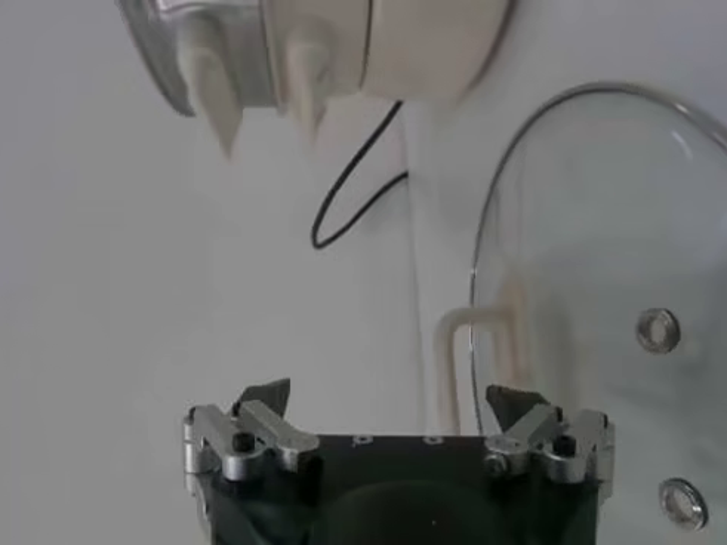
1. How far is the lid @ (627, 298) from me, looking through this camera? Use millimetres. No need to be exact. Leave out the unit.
198
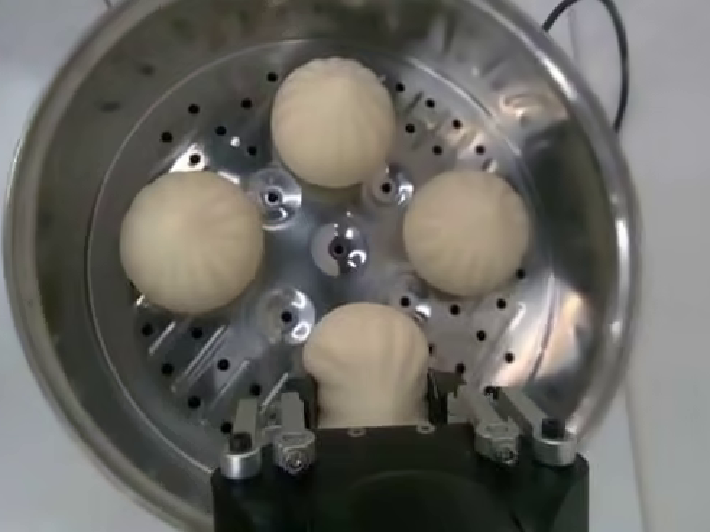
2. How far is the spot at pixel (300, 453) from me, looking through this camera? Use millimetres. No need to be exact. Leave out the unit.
143
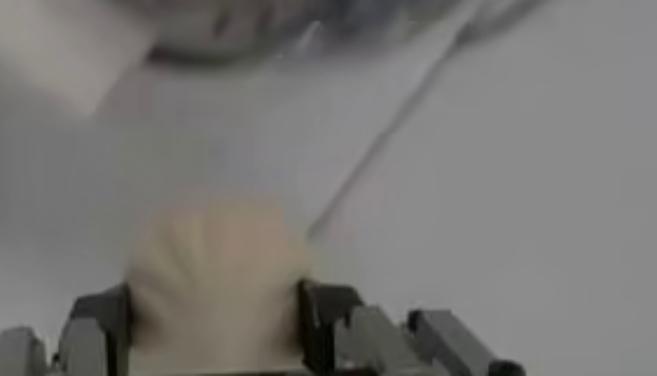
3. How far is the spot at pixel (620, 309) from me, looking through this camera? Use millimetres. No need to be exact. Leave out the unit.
847
